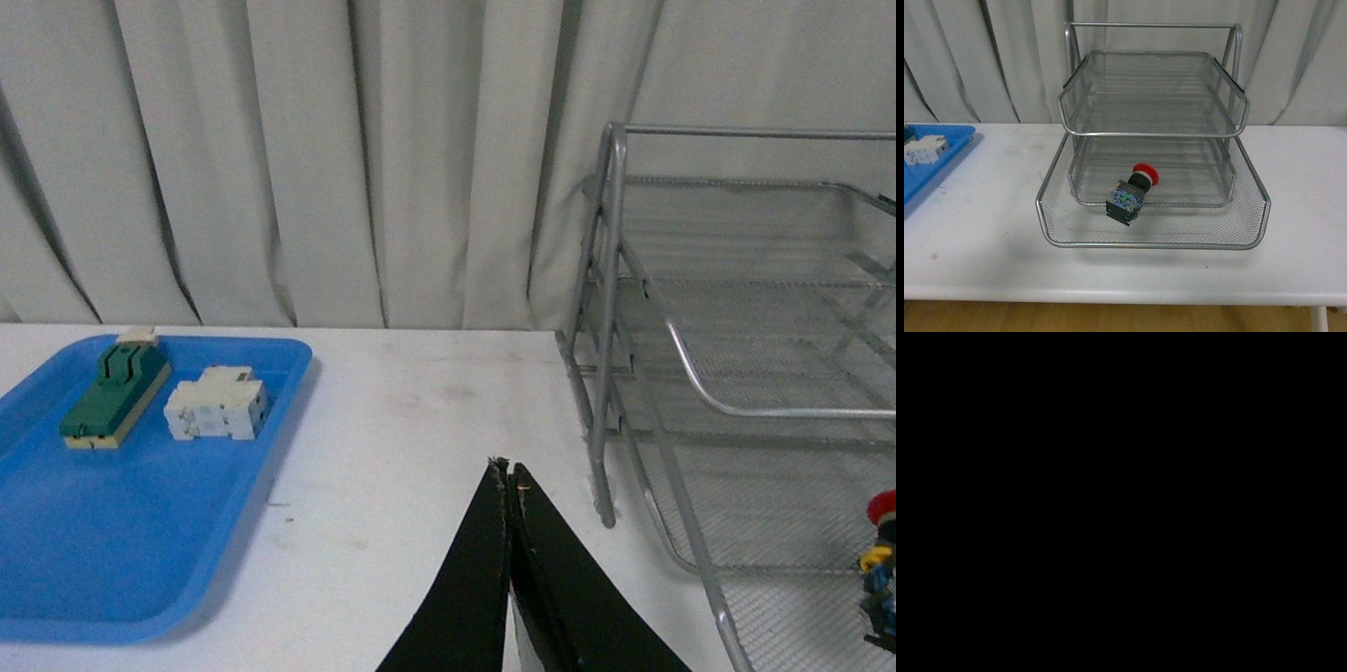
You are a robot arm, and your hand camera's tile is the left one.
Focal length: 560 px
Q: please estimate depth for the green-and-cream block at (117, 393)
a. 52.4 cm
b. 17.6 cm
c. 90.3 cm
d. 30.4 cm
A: a
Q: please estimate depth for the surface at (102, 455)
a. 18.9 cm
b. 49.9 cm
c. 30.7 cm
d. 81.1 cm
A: b
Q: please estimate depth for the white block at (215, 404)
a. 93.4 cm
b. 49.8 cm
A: b
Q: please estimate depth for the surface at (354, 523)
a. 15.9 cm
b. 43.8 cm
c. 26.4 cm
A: b
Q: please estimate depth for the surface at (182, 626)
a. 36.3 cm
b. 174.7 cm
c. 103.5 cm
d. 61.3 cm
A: a
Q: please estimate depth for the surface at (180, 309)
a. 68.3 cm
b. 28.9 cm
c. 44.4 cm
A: a
